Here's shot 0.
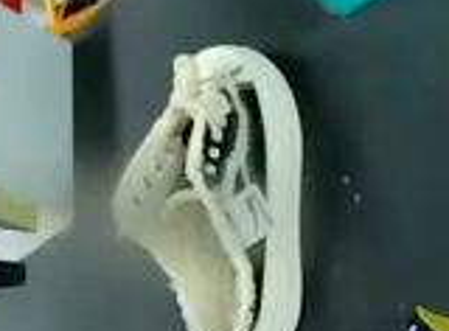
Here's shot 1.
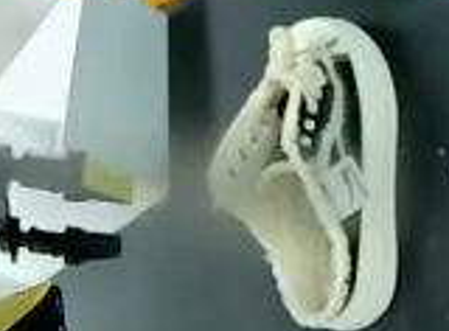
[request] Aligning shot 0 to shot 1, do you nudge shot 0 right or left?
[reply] Right.
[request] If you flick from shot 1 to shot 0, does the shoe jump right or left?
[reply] Left.
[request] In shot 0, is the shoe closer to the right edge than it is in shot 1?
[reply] No.
